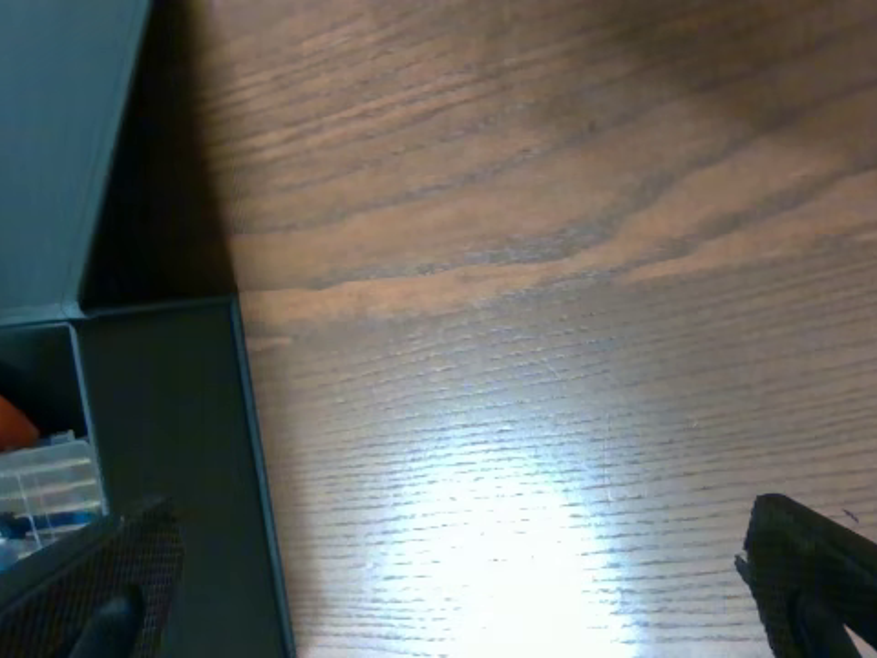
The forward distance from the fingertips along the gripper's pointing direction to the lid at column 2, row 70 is 19.5 centimetres.
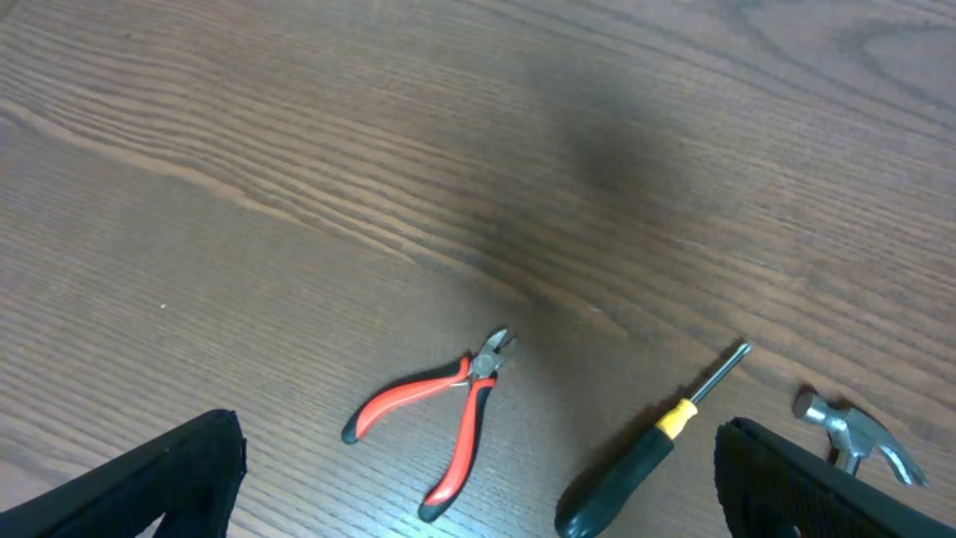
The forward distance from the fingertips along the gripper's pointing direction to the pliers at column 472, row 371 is 15.4 centimetres.
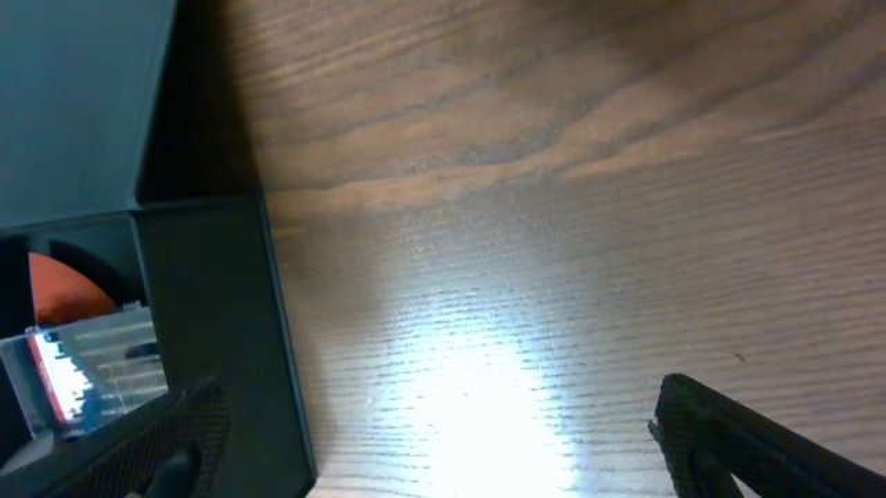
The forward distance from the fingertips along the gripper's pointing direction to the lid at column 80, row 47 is 17.1 centimetres.
